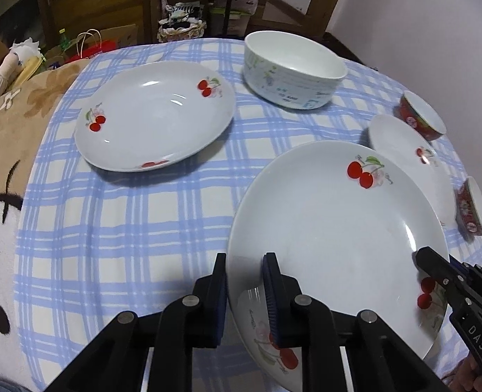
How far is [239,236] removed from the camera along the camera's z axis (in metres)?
0.117

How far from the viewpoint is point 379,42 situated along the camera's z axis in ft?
3.521

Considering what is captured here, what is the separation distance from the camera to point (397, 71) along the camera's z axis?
3.348 ft

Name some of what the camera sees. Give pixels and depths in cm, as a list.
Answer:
- blue checked tablecloth (128, 221): 17.4 cm

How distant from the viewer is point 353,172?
0.539 feet

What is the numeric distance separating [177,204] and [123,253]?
6.6 centimetres

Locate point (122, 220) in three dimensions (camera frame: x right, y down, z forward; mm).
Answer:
(-108, 21, 174)

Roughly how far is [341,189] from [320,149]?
0.039 meters

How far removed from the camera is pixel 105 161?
7.30 inches

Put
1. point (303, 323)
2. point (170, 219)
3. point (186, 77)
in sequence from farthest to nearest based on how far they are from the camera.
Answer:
point (186, 77), point (170, 219), point (303, 323)

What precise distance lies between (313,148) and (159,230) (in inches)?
5.59

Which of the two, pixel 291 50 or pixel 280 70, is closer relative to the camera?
pixel 280 70

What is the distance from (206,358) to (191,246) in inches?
3.76

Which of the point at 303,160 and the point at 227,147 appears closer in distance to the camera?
the point at 303,160

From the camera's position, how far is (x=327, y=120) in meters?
0.268

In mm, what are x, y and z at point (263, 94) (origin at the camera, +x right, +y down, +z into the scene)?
(29, -133, 260)

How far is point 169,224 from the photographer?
0.587 ft

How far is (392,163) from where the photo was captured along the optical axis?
6.08 inches
